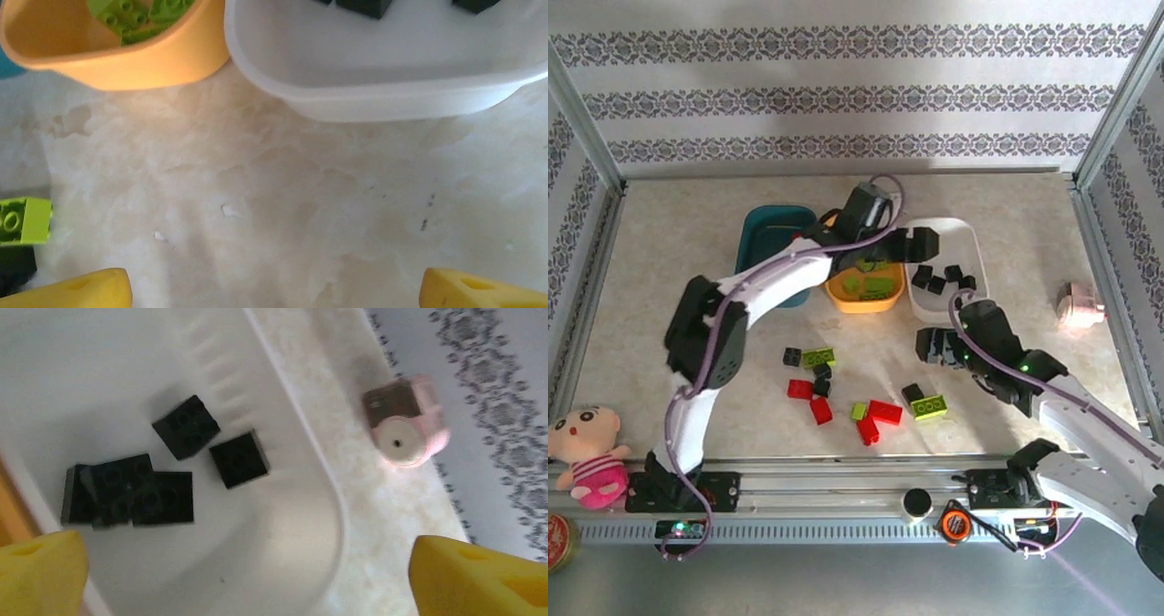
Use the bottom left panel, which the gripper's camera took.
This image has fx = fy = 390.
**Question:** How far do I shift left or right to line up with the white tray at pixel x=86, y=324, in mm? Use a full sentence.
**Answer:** The left/right displacement of the white tray at pixel x=86, y=324 relative to the tool tip is 104 mm to the left.

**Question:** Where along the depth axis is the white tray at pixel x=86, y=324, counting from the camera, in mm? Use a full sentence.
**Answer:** From the lens, the white tray at pixel x=86, y=324 is about 244 mm away.

